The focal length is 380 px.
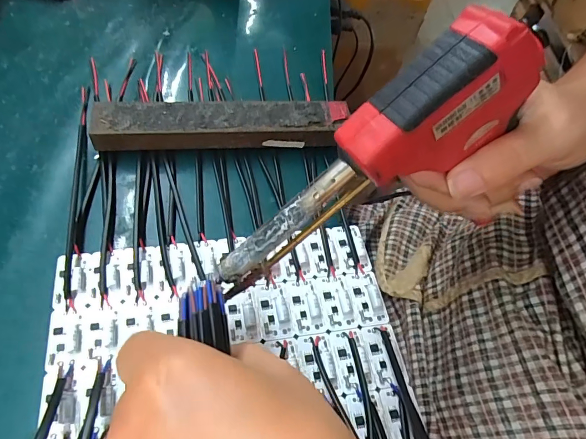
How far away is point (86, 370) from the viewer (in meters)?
0.199

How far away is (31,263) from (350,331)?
200mm

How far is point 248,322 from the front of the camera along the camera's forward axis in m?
0.219

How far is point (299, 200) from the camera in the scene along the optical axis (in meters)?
0.182

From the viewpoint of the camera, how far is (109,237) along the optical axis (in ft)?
0.785

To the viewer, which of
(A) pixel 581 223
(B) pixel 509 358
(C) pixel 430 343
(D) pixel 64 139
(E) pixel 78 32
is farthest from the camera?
(E) pixel 78 32

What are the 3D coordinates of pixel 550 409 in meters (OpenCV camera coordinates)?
(0.141, 0.105, 0.224)

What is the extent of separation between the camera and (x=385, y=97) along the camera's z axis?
170 mm

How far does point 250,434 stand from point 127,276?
0.148m

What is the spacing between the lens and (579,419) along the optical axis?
8.52 inches

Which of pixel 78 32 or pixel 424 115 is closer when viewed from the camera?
pixel 424 115

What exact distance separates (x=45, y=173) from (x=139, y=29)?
0.175m

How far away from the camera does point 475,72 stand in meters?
0.158

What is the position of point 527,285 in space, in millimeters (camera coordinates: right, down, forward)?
(152, 43, 265)

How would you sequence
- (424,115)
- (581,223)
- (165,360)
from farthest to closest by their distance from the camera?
1. (581,223)
2. (424,115)
3. (165,360)

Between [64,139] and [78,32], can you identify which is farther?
[78,32]

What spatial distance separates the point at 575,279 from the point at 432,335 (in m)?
0.114

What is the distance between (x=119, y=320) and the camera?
0.215 meters

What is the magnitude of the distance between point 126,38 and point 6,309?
0.853 feet

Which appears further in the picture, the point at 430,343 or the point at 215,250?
the point at 430,343

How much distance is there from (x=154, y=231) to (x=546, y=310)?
0.821 ft

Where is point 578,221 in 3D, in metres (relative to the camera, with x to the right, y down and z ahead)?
(0.156, 0.001, 0.225)

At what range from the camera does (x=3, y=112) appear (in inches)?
11.13
